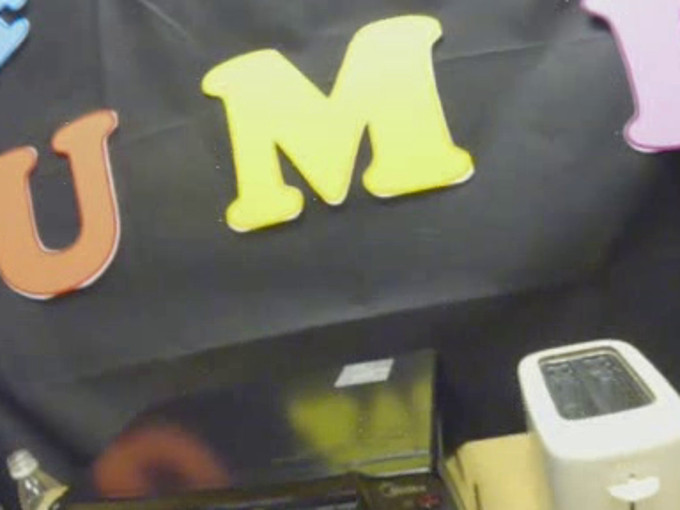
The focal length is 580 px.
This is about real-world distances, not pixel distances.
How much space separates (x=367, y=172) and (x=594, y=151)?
1.026ft

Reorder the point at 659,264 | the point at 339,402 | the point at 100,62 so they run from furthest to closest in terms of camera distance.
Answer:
the point at 100,62 > the point at 659,264 > the point at 339,402

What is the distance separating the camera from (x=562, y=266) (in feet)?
2.43

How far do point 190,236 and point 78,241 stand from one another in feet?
0.74

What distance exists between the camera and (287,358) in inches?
33.14

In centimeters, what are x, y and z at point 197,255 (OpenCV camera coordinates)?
(-22.0, -0.6, 86.6)

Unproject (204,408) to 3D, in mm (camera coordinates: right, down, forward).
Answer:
(-141, 167, 545)

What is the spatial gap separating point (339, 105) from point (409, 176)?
15.8 centimetres

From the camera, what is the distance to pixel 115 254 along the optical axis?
898 mm

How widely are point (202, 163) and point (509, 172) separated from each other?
1.461ft

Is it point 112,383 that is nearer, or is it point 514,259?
point 514,259

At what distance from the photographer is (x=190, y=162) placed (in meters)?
0.85

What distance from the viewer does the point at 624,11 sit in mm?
676

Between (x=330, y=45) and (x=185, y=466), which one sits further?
(x=330, y=45)

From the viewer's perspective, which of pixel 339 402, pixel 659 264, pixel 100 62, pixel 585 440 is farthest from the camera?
pixel 100 62

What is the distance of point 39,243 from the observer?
93.4cm

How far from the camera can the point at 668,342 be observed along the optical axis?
0.71m

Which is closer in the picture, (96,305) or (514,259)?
(514,259)

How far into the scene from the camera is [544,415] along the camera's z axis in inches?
16.57

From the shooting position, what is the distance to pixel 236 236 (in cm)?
84.8

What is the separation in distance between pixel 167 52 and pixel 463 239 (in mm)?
579

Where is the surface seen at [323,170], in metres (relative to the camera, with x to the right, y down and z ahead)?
(-0.027, -0.137, 0.812)

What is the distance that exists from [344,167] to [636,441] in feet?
1.90
